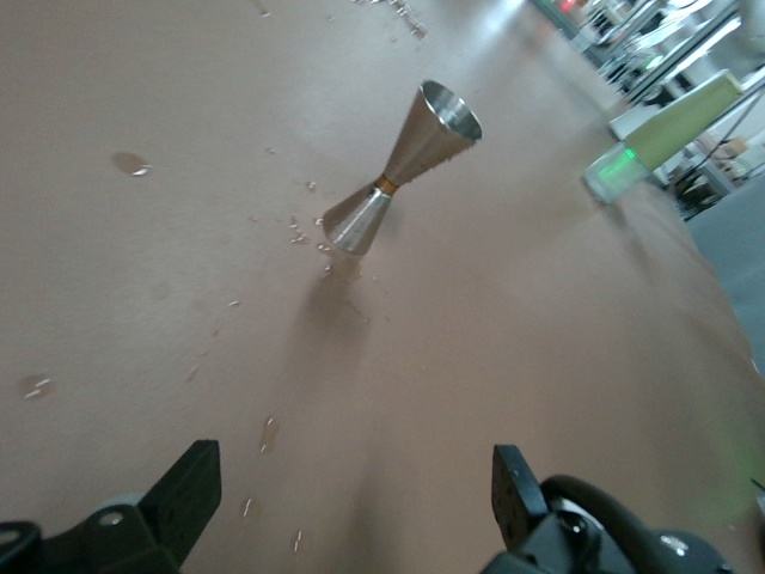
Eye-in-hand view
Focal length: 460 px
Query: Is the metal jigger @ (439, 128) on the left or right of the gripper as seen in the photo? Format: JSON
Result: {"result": "right"}
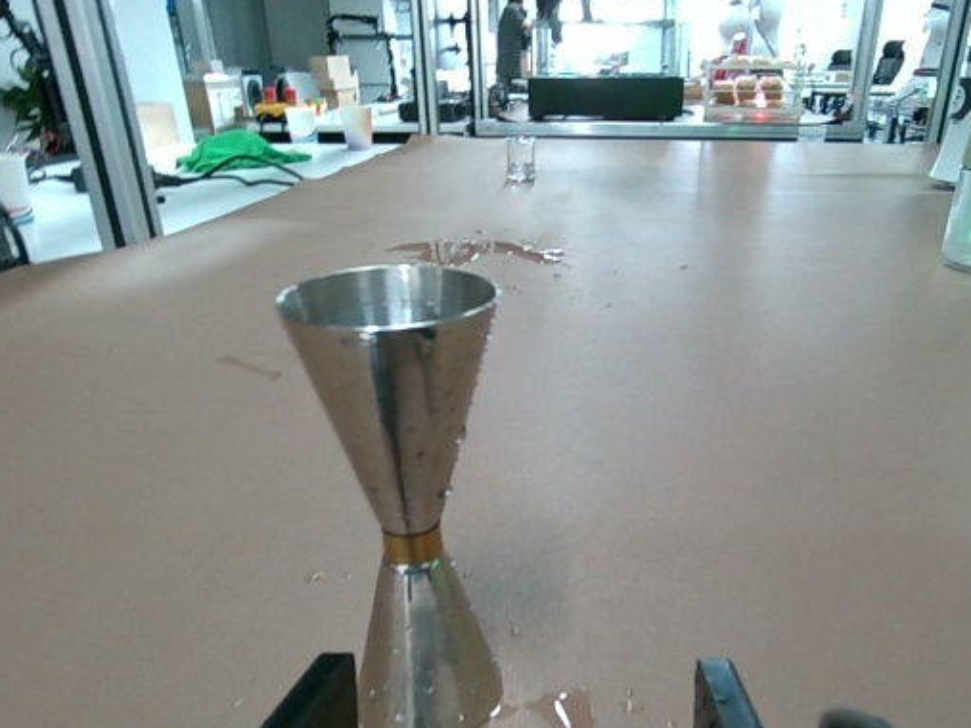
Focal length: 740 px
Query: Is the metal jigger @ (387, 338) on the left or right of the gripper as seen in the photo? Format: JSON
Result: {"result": "left"}
